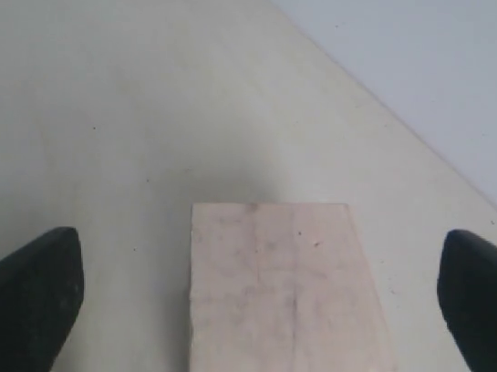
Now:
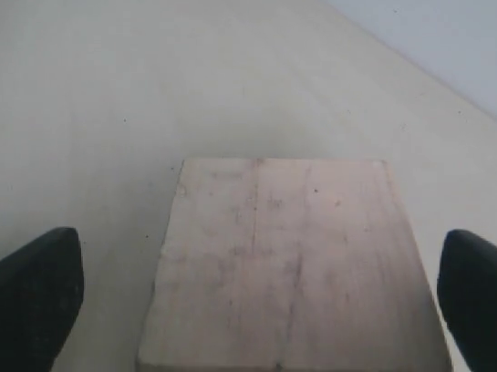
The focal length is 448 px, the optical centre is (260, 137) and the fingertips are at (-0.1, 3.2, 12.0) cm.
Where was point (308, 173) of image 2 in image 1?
[292, 217]
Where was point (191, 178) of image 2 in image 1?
[203, 223]
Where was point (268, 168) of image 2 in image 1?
[261, 213]
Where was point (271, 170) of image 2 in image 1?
[263, 214]
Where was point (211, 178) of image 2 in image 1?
[218, 223]
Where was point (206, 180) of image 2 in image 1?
[214, 225]
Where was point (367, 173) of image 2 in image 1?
[334, 217]
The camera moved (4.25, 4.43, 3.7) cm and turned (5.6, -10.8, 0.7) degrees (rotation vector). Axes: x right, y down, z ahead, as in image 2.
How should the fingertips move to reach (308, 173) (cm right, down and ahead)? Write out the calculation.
In image 1: (292, 217)
Lens distortion: small
Corrected for the turn = (292, 217) rotated by (-5.6, 10.8, -0.7) degrees = (382, 266)
Disparity in y = 266 − 173 = 93 px
Pixels from centre = 266 − 137 = 129 px
Depth = (focal length × move down − pixels from centre × move ahead) ÷ disparity = (448 × 4.43 − 129 × 3.7) ÷ 93 = (1984.64 − 477.3) ÷ 93 = 1507.34 ÷ 93 = 16.2 cm
Right of the camera = (x − centre x) × depth ÷ focal length = (308 − 260) × 16.2 ÷ 448 = 1.7 cm
Down from the camera = (y − centre y) × depth ÷ focal length = (173 − 137) × 16.2 ÷ 448 = 1.3 cm
From the fingertips = (right, down, depth) − fingertips = (1.7, 1.3, 16.2) − (-0.1, 3.2, 12.0) = (1.8, -1.9, 4.2) cm
Between the fingers? no
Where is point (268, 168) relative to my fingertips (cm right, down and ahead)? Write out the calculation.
In image 1: (261, 213)
Lens distortion: small
Corrected for the turn = (261, 213) rotated by (-5.6, 10.8, -0.7) degrees = (349, 260)
Disparity in y = 260 − 168 = 92 px
Pixels from centre = 260 − 137 = 123 px
Depth = (focal length × move down − pixels from centre × move ahead) ÷ disparity = (448 × 4.43 − 123 × 3.7) ÷ 92 = (1984.64 − 455.1) ÷ 92 = 1529.54 ÷ 92 = 16.6 cm
Right of the camera = (x − centre x) × depth ÷ focal length = (268 − 260) × 16.6 ÷ 448 = 0.3 cm
Down from the camera = (y − centre y) × depth ÷ focal length = (168 − 137) × 16.6 ÷ 448 = 1.1 cm
From the fingertips = (right, down, depth) − fingertips = (0.3, 1.1, 16.6) − (-0.1, 3.2, 12.0) = (0.4, -2.1, 4.6) cm
Between the fingers? no
